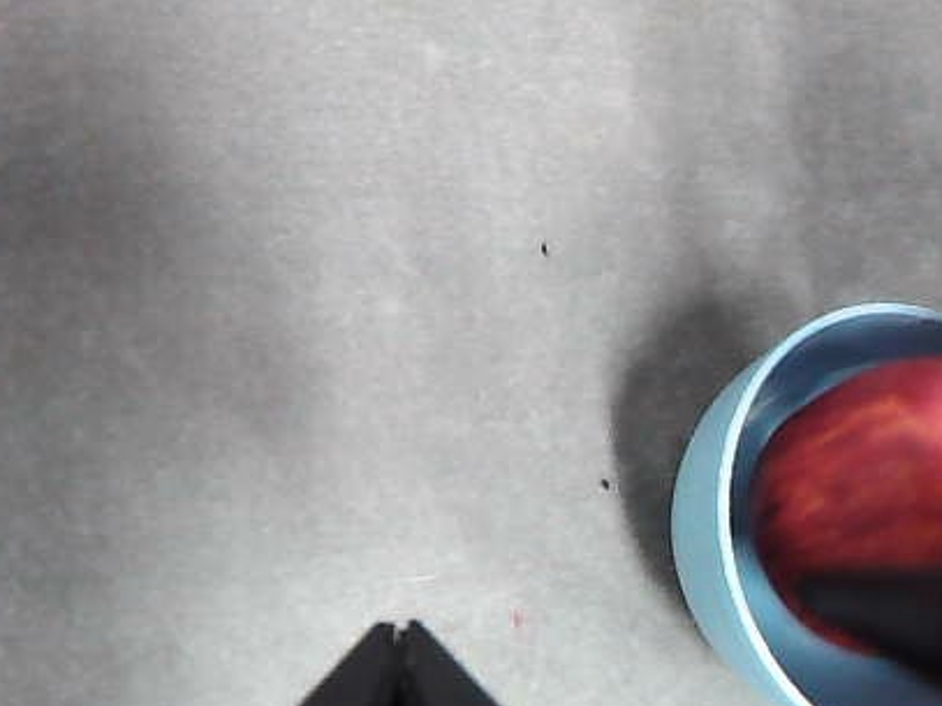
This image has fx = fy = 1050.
Prompt: From the wrist camera view, how far is the apple at pixel (901, 477) from the fingertips, in cm?
Response: 16.3 cm

Prompt: How big is the sideways gap from the hand to the bowl at pixel (707, 561), and which way, in cm?
Response: Right by 7.7 cm

Prompt: find the forward offset of the bowl at pixel (707, 561) from the fingertips along the gripper's axis
(Unit: cm)
Response: 12.0 cm

